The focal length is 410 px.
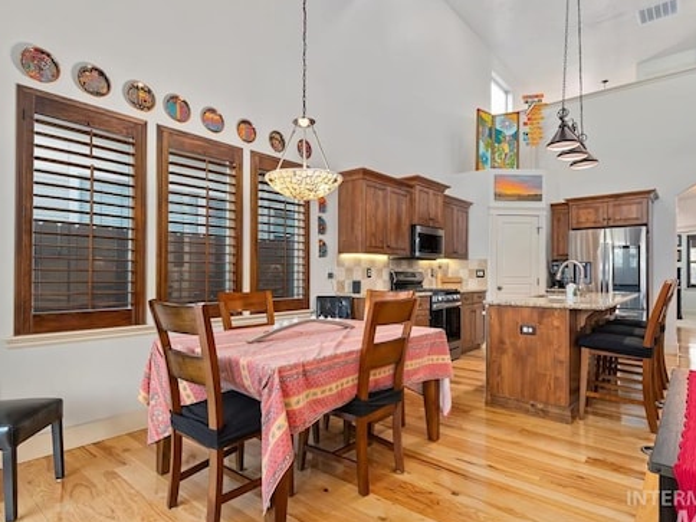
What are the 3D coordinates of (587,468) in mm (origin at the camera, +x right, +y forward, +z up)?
(1427, 2438, -1237)

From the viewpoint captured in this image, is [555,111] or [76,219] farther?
[555,111]

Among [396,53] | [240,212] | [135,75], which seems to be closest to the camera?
[135,75]

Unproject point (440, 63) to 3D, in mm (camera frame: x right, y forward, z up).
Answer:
(1485, 6693, 3148)

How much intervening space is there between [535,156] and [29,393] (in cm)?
773

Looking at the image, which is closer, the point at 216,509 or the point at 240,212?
the point at 216,509

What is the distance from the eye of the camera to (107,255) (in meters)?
2.95

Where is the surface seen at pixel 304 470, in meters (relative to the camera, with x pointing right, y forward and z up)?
(-0.26, 2.42, -1.26)

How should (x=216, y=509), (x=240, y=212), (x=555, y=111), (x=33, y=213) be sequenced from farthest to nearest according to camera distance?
(x=555, y=111), (x=240, y=212), (x=33, y=213), (x=216, y=509)

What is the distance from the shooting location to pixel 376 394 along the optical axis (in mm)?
2300

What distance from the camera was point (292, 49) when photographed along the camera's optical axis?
14.1 ft

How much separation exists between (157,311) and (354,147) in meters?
3.67

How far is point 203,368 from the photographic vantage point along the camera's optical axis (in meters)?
1.81

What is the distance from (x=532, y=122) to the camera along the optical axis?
23.3ft

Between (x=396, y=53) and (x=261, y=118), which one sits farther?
(x=396, y=53)

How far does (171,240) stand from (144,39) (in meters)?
1.54

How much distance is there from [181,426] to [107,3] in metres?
2.98

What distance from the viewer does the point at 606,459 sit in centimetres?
255

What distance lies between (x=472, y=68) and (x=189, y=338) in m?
7.19

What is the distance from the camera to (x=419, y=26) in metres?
6.21

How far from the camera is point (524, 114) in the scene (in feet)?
23.6

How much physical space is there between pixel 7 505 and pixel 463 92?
7670mm

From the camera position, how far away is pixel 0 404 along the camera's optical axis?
2207 mm
